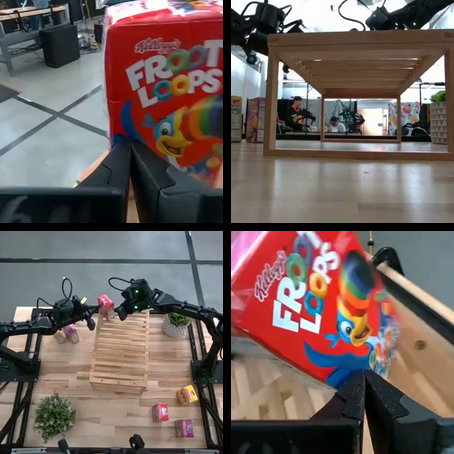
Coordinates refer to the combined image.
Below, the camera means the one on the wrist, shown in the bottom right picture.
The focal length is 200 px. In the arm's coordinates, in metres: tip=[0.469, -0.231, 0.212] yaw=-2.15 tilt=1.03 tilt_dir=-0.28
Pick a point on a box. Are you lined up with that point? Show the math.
Box: at (311, 311)
Going straight down, the gripper lands at: (420, 437)
Gap right in the image ≈ -0.012 m
Gap up in the image ≈ 0.020 m
Image right, in the arm's axes = (cos(yaw), sin(yaw)) = (cos(-2.15), sin(-2.15)) = (-0.547, -0.837)
Image up, in the arm's axes = (-sin(yaw), cos(yaw)) = (0.837, -0.547)
Move = gap right × image right + gap up × image up = -0.012 × (-0.547, -0.837) + 0.020 × (0.837, -0.547) = (0.023, -0.001) m
Goal = tip + move = (0.469, -0.231) + (0.023, -0.001) = (0.492, -0.232) m
Length of the move = √(0.023² + (-0.001)²) = 0.023 m
Lined up (within 0.02 m)? 0.023 ≥ 0.02, so no
